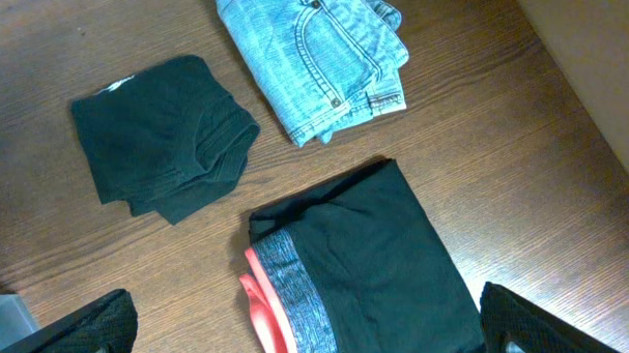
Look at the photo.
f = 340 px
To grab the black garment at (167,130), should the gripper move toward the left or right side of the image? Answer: Left
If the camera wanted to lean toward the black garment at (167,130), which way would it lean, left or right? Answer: Left
